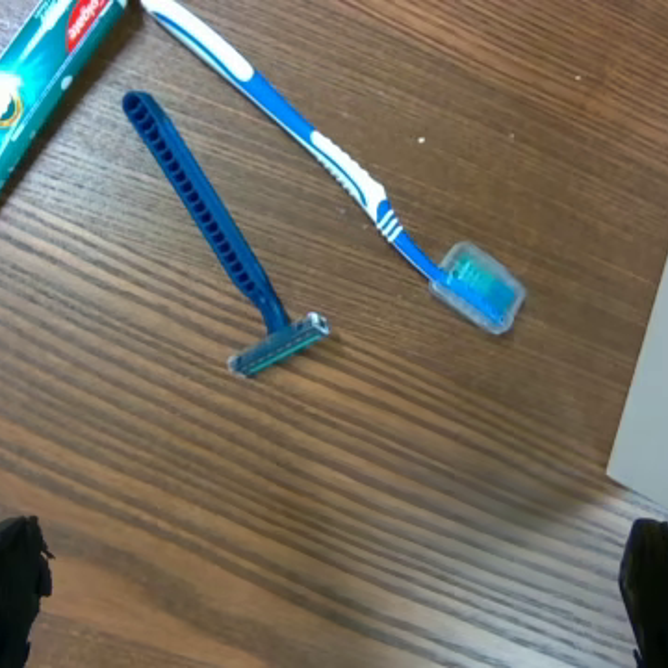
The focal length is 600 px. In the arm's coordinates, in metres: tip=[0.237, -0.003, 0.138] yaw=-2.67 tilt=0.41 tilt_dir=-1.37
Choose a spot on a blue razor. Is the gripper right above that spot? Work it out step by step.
Blue razor: at (292, 336)
Spot straight below the gripper: (290, 394)
Gap right in the image ~ 0.000 m
Gap up in the image ~ 0.024 m
Image right, in the arm's axes = (cos(yaw), sin(yaw)) = (cos(-2.67), sin(-2.67)) = (-0.891, -0.454)
Image up, in the arm's axes = (-sin(yaw), cos(yaw)) = (0.454, -0.891)
Move = gap right * image right + gap up * image up = 0.000 * (-0.891, -0.454) + 0.024 * (0.454, -0.891) = (0.011, -0.021) m
New position = tip + move = (0.237, -0.003) + (0.011, -0.021) = (0.248, -0.024) m
Length of the move = sqrt(0.011**2 + (-0.021)**2) = 0.024 m
Lined up (within 0.02 m)? 0.024 >= 0.02, so no
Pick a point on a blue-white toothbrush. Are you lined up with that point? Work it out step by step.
Blue-white toothbrush: at (474, 284)
Spot straight below the gripper: (290, 394)
Gap right in the image ~ 0.072 m
Gap up in the image ~ 0.045 m
Image right, in the arm's axes = (cos(yaw), sin(yaw)) = (cos(-2.67), sin(-2.67)) = (-0.891, -0.454)
Image up, in the arm's axes = (-sin(yaw), cos(yaw)) = (0.454, -0.891)
Move = gap right * image right + gap up * image up = 0.072 * (-0.891, -0.454) + 0.045 * (0.454, -0.891) = (-0.044, -0.073) m
New position = tip + move = (0.237, -0.003) + (-0.044, -0.073) = (0.193, -0.076) m
Length of the move = sqrt((-0.044)**2 + (-0.073)**2) = 0.085 m
Lined up (within 0.02 m)? 0.085 >= 0.02, so no
